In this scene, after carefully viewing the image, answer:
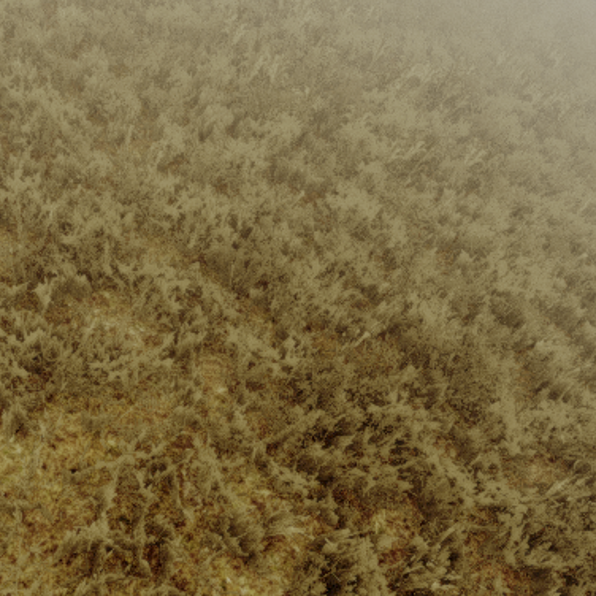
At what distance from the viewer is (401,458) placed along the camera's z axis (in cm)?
446

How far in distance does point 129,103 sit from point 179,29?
2543 mm

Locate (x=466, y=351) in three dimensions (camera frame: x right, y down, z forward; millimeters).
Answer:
(1642, 546, 5360)

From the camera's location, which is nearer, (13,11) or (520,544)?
(520,544)

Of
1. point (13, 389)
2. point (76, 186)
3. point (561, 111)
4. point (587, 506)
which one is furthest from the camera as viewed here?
point (561, 111)

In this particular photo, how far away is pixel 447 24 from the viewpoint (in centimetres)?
1178

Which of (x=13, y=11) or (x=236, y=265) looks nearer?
(x=236, y=265)

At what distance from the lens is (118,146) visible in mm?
5602

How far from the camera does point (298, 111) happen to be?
6840 mm

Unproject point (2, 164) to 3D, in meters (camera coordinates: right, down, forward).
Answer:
(-2.86, -1.29, 4.58)

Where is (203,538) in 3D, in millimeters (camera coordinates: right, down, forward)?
(-659, 1648, 3361)

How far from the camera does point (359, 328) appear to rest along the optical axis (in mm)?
4965

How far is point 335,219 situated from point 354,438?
9.79 ft

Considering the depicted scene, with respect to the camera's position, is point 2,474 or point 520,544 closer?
point 2,474

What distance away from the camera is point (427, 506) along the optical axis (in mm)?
4401

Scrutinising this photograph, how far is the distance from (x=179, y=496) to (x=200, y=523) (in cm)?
24

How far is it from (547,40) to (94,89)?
35.6 ft

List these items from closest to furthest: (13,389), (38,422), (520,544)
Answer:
(38,422) → (13,389) → (520,544)

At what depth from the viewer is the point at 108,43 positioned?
6.20 meters

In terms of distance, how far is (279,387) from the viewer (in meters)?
4.57

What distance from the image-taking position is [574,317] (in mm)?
6833

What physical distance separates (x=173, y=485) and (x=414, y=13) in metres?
10.4

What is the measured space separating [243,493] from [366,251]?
307 cm
